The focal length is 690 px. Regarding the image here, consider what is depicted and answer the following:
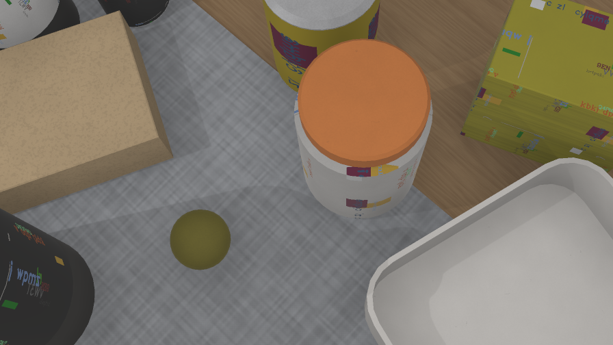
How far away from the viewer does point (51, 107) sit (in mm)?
467

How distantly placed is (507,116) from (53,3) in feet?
1.049

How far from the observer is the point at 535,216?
0.470m

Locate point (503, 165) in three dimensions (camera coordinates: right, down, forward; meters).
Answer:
(0.138, -0.005, 0.488)

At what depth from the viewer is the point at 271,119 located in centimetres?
50.4

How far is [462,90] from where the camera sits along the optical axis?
50.7 cm

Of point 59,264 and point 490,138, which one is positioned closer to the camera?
point 59,264

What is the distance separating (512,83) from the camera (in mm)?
401

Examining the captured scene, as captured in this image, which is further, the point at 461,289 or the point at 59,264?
the point at 461,289

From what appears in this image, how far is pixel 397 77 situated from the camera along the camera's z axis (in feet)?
1.235

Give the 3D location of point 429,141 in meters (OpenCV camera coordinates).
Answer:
(0.088, -0.022, 0.496)

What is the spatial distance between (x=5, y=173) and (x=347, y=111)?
0.775ft

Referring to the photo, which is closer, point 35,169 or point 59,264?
point 59,264

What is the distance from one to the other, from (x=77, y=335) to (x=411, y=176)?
0.242 metres

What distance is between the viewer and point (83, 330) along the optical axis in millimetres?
464

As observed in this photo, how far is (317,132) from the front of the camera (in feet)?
1.211

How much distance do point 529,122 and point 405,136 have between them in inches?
4.48

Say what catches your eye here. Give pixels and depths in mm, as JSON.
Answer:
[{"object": "jar", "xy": [362, 126], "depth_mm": 369}, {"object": "ball", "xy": [200, 239], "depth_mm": 439}]
